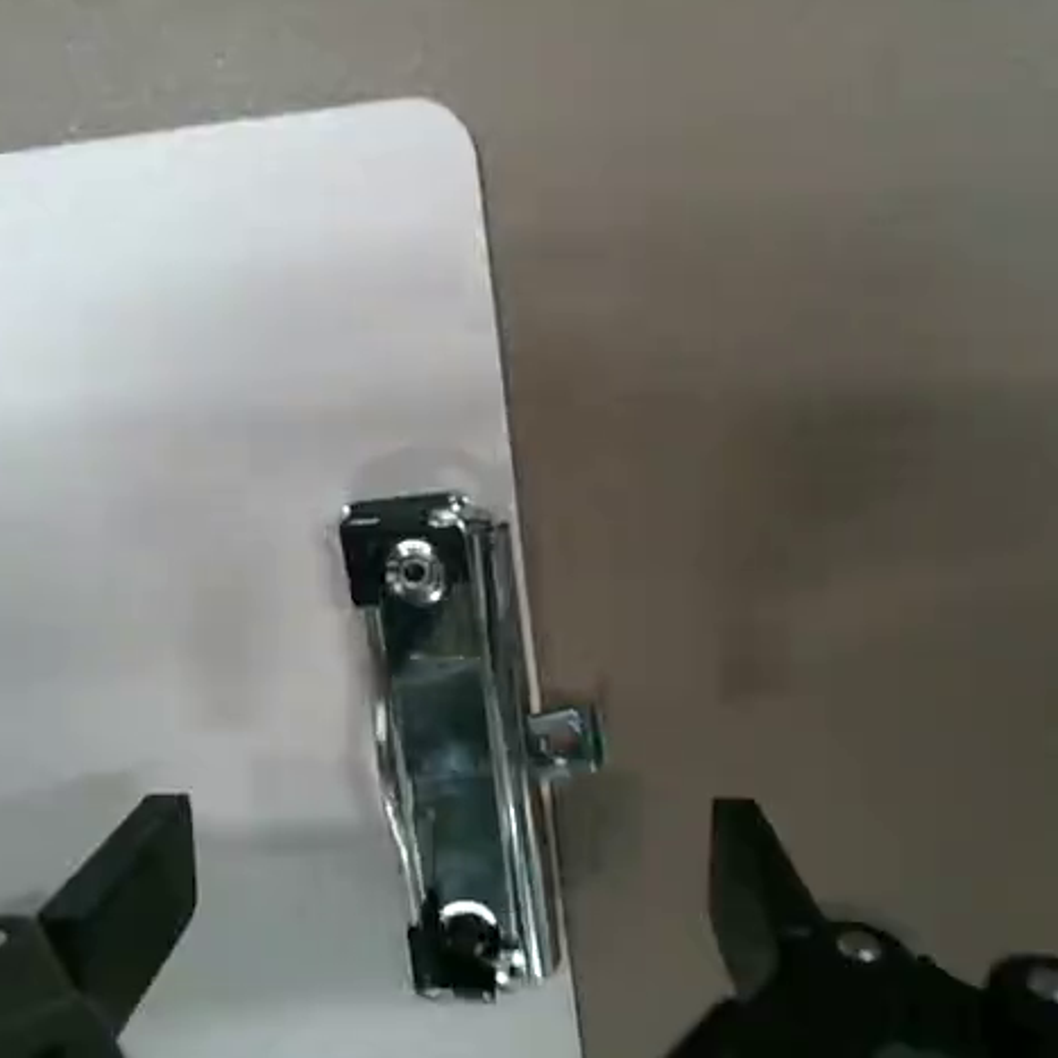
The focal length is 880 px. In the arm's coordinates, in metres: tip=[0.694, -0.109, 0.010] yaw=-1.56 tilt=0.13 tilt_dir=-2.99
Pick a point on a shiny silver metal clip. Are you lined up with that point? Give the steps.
Shiny silver metal clip: pixel (449, 741)
Going straight down, the gripper lands at: (458, 807)
Gap right in the image ≈ -0.001 m
Gap up in the image ≈ 0.013 m
Image right, in the arm's axes = (cos(yaw), sin(yaw)) = (cos(-1.56), sin(-1.56)) = (0.011, -1.000)
Image up, in the arm's axes = (-sin(yaw), cos(yaw)) = (1.000, 0.011)
Move = gap right × image right + gap up × image up = -0.001 × (0.011, -1.000) + 0.013 × (1.000, 0.011) = (0.013, 0.001) m
Target = tip + move = (0.694, -0.109) + (0.013, 0.001) = (0.707, -0.108) m
Length of the move = √(0.013² + 0.001²) = 0.013 m
Lined up (within 0.02 m)? 0.013 < 0.02, so yes
